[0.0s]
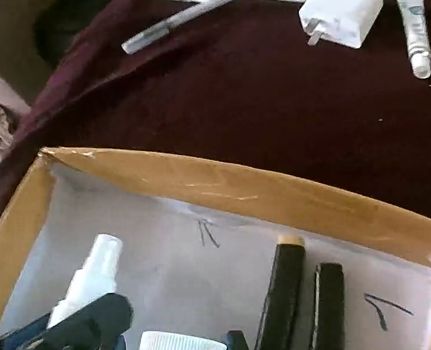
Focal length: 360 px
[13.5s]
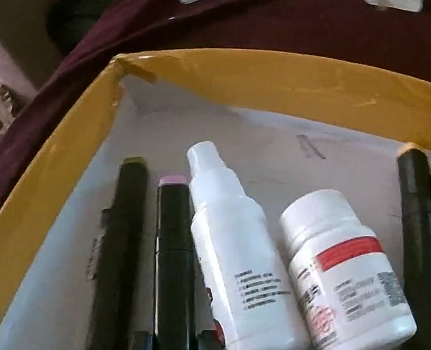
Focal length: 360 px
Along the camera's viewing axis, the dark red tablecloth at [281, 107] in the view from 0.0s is 0.212 meters out.
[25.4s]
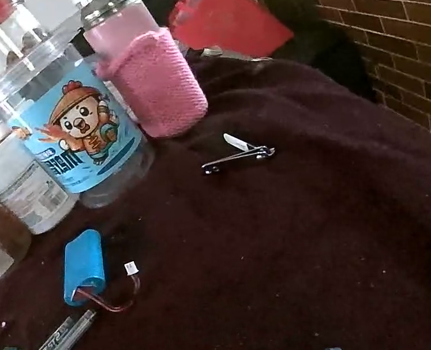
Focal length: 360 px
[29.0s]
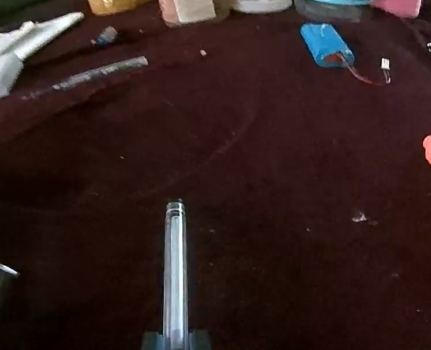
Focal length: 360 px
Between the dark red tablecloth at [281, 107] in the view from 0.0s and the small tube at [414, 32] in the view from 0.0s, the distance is 0.117 meters.
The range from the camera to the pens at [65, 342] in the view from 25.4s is 0.208 meters.
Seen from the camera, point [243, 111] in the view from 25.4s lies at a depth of 0.315 meters.
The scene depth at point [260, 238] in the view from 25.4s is 0.208 meters.
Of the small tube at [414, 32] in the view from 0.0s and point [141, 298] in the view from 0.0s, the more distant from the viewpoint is the small tube at [414, 32] in the view from 0.0s.
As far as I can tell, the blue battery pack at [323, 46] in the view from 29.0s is 0.289 meters from the camera.
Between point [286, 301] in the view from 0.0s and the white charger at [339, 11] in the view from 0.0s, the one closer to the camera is point [286, 301] in the view from 0.0s.
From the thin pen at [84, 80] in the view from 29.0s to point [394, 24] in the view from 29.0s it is 0.344 meters.
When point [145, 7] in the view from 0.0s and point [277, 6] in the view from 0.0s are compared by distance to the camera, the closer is point [277, 6] in the view from 0.0s.
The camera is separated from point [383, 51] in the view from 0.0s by 0.216 meters.
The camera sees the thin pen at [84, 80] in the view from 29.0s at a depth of 0.324 meters.
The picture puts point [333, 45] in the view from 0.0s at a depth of 0.231 meters.
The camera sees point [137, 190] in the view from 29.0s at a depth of 0.206 meters.
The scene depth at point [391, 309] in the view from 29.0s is 0.138 meters.
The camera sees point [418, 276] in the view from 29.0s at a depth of 0.148 meters.
